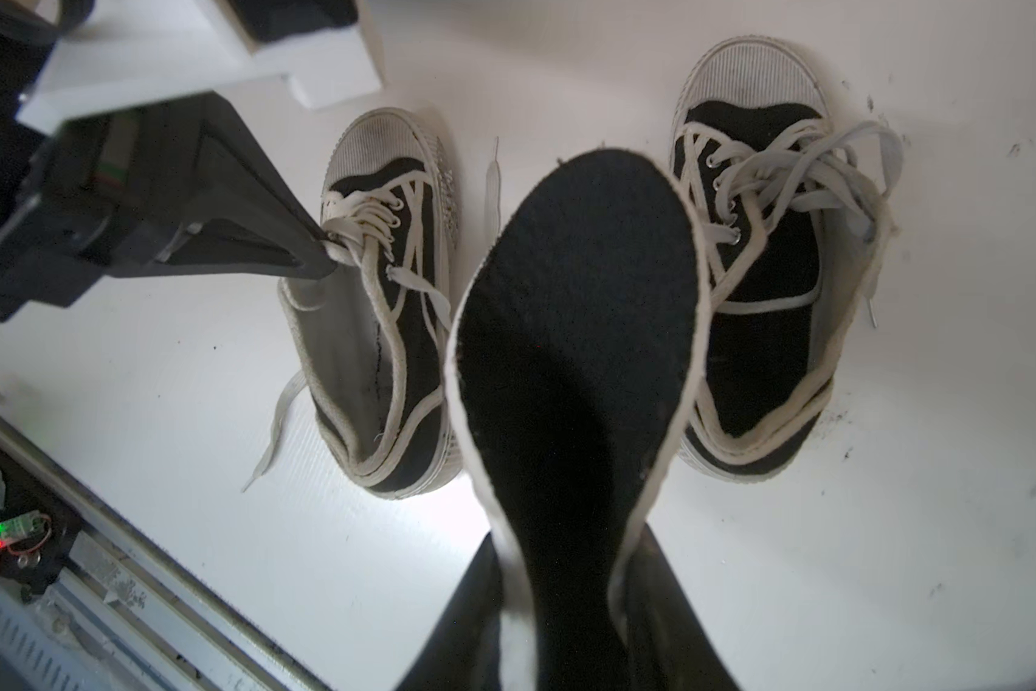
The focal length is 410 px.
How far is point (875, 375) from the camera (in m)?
0.245
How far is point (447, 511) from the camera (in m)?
0.282
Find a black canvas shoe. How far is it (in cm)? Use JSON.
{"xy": [797, 177], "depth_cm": 19.9}
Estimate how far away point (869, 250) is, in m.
0.177
